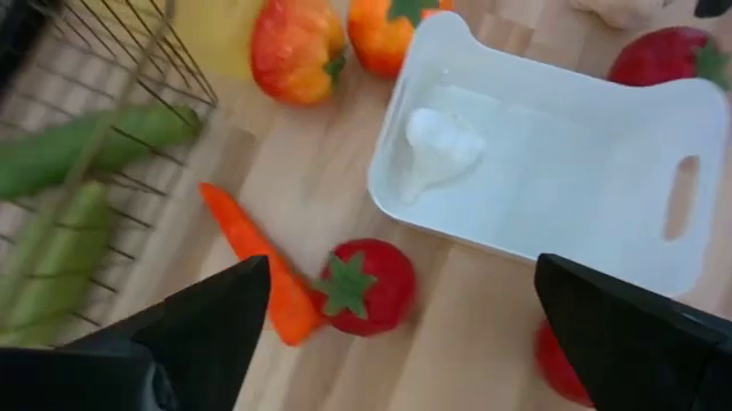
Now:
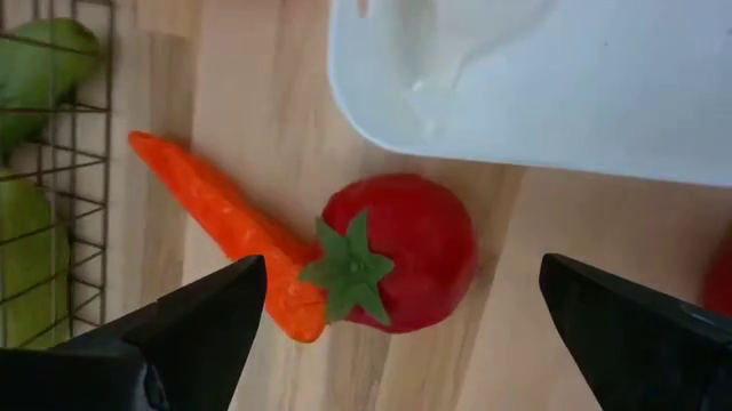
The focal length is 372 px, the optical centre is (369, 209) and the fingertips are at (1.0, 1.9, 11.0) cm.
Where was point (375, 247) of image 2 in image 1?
[367, 269]
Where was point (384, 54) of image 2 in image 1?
[389, 170]
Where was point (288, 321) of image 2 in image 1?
[283, 328]
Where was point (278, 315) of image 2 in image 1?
[276, 323]
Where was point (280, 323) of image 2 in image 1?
[276, 329]
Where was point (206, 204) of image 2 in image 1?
[241, 239]
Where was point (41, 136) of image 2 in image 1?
[120, 168]
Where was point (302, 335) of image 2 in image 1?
[291, 339]
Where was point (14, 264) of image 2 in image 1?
[58, 247]
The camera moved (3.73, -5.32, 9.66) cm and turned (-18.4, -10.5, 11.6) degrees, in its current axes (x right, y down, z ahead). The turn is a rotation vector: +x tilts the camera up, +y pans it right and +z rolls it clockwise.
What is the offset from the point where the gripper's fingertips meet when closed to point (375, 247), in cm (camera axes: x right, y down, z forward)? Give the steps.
Same point in image 1: (367, 269)
Lens distortion: small
Without the rotation = (367, 269) rotated by (18.4, 10.5, -11.6) degrees = (436, 141)
Disparity in y = 141 - 247 = -106 px
Pixels from centre = 141 - 209 = -68 px
Depth = (focal length * move down - pixels from centre * move ahead) / disparity = (372 * (-5.32) - (-68) * 9.66) / (-106) = (-1979.04 - (-656.88)) / (-106) = -1322.16 / (-106) = 12.5 cm
Right of the camera = (x - centre x) * depth / focal length = (375 - 369) * 12.5 / 372 = 0.2 cm
Down from the camera = (y - centre y) * depth / focal length = (247 - 209) * 12.5 / 372 = 1.3 cm
From the fingertips = (right, down, depth) - fingertips = (0.2, 1.3, 12.5) - (1.0, 1.9, 11.0) = (-0.8, -0.6, 1.5) cm
Would closing now pinch that exact spot? no
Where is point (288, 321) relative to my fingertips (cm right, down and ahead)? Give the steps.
Same point in image 1: (283, 328)
Lens distortion: small
Without the rotation = (283, 328) rotated by (18.4, 10.5, -11.6) degrees = (367, 211)
Disparity in y = 211 - 321 = -110 px
Pixels from centre = 211 - 209 = 2 px
Depth = (focal length * move down - pixels from centre * move ahead) / disparity = (372 * (-5.32) - 2 * 9.66) / (-110) = (-1979.04 - 19.32) / (-110) = -1998.36 / (-110) = 18.2 cm
Right of the camera = (x - centre x) * depth / focal length = (288 - 369) * 18.2 / 372 = -4.0 cm
Down from the camera = (y - centre y) * depth / focal length = (321 - 209) * 18.2 / 372 = 5.5 cm
From the fingertips = (right, down, depth) - fingertips = (-4.0, 5.5, 18.2) - (1.0, 1.9, 11.0) = (-5.0, 3.6, 7.2) cm
Would closing now pinch that exact spot? no
